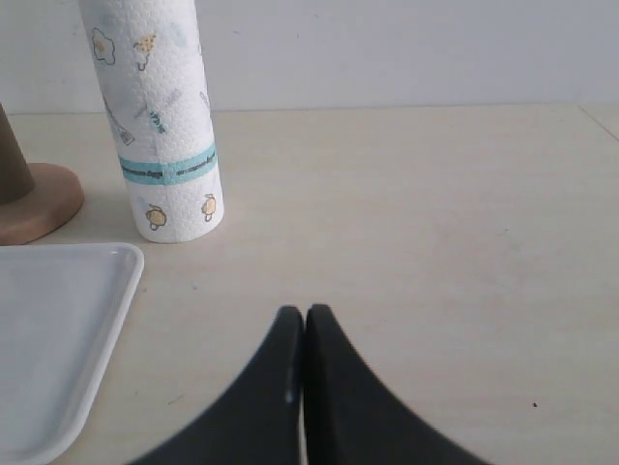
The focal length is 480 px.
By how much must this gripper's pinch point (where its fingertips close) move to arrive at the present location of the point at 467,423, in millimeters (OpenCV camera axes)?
(95, 93, 165)

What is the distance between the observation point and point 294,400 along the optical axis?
0.254 ft

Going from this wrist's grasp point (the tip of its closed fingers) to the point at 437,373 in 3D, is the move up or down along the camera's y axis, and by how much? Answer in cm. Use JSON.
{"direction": "down", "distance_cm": 7.3}

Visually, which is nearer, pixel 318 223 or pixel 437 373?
pixel 437 373

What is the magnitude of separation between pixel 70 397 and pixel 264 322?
13.2 cm

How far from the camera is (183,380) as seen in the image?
0.31 meters

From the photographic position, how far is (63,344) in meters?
0.34

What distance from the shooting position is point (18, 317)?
359 millimetres

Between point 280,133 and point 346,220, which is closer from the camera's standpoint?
point 346,220

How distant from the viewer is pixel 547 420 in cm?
28.5

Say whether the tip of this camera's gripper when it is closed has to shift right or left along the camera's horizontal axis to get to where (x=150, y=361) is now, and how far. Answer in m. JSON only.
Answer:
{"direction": "left", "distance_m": 0.107}

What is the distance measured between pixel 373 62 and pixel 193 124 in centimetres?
32.3

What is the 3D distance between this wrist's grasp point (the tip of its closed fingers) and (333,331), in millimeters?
21

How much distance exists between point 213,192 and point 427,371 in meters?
0.23

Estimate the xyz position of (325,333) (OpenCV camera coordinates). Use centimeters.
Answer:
(0.4, 2.5, 10.1)

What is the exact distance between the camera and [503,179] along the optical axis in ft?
1.65

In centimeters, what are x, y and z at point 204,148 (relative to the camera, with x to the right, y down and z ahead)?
(-8.6, -5.4, 39.8)

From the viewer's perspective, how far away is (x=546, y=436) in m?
0.28

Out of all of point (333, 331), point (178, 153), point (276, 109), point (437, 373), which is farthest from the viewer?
point (276, 109)

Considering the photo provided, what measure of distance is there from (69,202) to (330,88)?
35.1 centimetres

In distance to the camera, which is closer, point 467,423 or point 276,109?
point 467,423

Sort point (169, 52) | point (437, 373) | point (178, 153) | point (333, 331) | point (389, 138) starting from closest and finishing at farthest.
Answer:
point (333, 331) < point (437, 373) < point (169, 52) < point (178, 153) < point (389, 138)

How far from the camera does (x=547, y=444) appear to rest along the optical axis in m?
0.27

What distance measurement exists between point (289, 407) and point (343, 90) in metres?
0.60

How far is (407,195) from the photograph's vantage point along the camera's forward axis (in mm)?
483

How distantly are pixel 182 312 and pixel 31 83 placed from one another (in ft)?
1.53

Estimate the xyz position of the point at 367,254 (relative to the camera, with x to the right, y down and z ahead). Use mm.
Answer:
(51, 36, 410)
